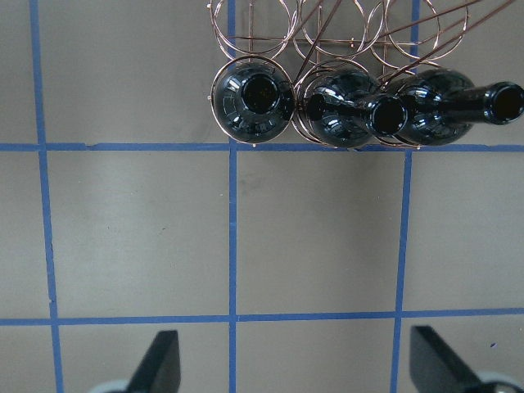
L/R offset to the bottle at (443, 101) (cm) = right by 14.2
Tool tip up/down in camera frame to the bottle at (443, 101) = up
